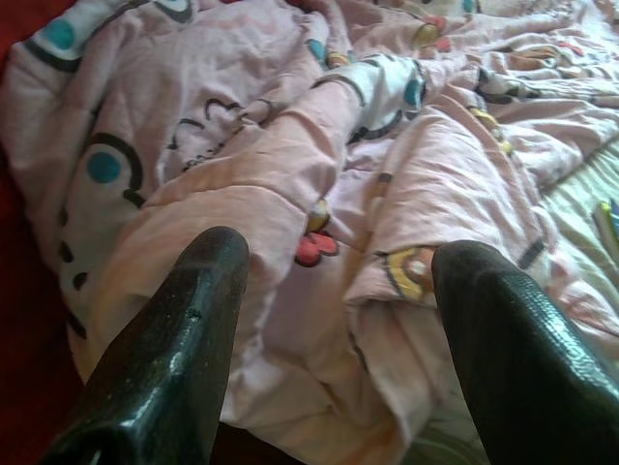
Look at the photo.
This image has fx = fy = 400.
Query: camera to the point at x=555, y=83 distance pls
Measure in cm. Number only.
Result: 52.8
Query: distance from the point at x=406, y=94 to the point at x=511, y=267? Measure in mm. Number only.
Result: 426
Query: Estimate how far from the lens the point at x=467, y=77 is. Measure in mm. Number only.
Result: 443
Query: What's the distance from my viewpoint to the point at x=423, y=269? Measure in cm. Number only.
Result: 25.4
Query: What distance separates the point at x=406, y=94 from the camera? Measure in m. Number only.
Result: 0.460
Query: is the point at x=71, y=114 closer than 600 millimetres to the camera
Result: yes
